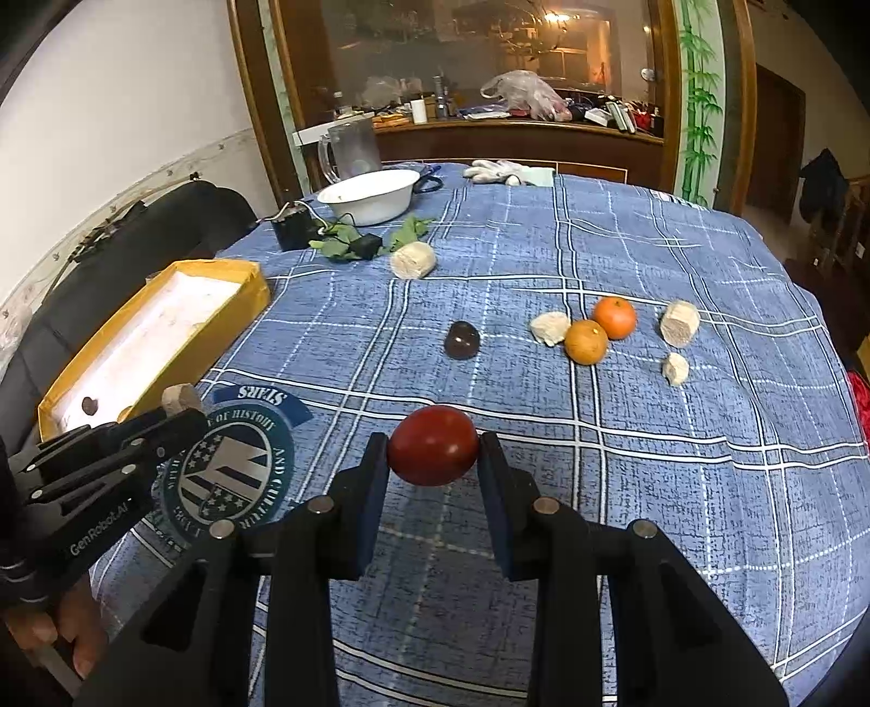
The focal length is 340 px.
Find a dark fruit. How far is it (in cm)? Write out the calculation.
Pixel: (433, 445)
Endpoints: (433, 405), (433, 485)
Apparent span = 485 - 405 = 80 px
Real span ≈ 2.7 cm
Distance from the camera = focal length * real span / apparent span = 340 * 2.7 / 80 = 11.5 cm
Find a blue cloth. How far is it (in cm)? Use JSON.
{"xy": [448, 634], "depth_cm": 11.6}
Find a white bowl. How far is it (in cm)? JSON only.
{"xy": [376, 197], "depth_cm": 39.2}
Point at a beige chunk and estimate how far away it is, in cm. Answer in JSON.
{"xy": [681, 320], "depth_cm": 20.4}
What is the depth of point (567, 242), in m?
0.345
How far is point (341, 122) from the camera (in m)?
0.870
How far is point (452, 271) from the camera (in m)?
0.322
